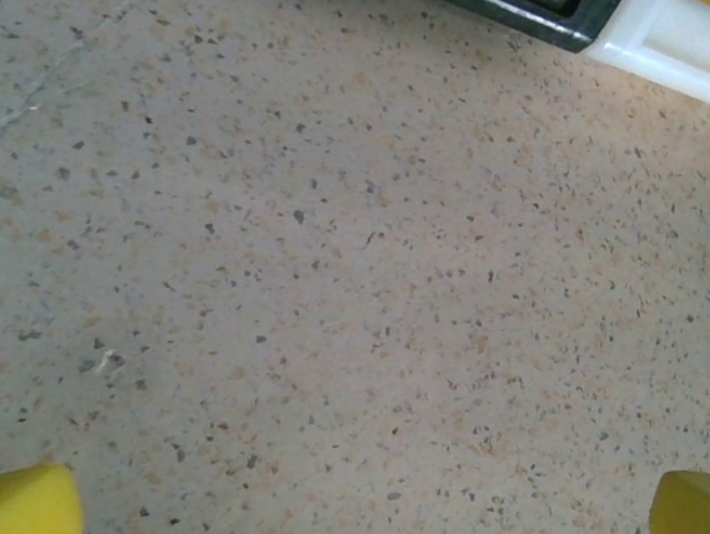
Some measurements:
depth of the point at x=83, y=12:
164 millimeters
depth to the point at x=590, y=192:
231 millimeters
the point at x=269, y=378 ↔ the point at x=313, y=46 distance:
108 millimeters
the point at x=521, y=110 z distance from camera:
223 millimeters
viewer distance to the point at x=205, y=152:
172 millimeters
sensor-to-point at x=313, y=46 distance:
192 millimeters
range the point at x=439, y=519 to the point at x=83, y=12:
187 millimeters
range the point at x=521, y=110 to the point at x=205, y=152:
122 millimeters
